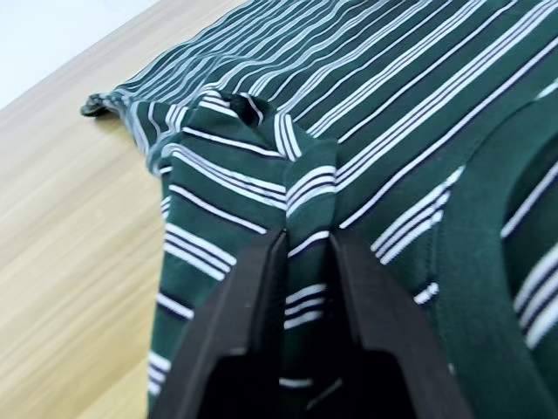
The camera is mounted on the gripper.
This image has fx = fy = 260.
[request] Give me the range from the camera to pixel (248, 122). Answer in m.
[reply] roughly 0.155 metres
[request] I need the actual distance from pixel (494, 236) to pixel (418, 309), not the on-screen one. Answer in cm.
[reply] roughly 3.8 centimetres
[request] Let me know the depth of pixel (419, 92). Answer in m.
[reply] roughly 0.130 metres
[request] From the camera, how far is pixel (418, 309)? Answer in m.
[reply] roughly 0.060 metres
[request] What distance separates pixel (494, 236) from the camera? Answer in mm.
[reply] roughly 77 millimetres
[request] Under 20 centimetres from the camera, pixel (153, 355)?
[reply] yes
